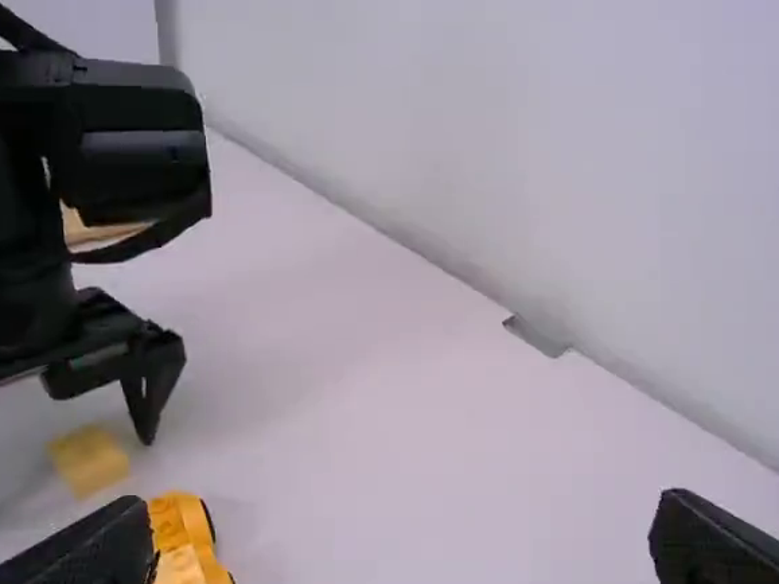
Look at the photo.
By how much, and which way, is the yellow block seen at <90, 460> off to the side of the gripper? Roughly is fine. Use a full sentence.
Seen from the wrist camera, the yellow block seen at <90, 460> is offset from the fingertips by 0.18 m to the left.
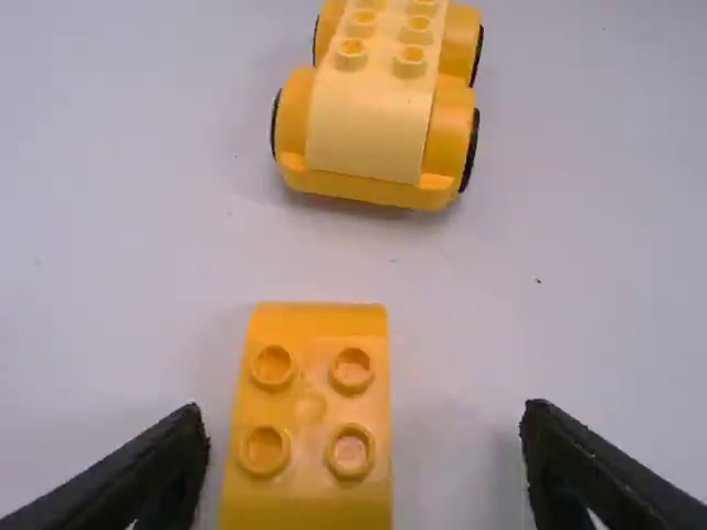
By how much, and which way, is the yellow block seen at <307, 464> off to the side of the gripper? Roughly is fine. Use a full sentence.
Seen from the wrist camera, the yellow block seen at <307, 464> is offset from the fingertips by 0.01 m to the left.
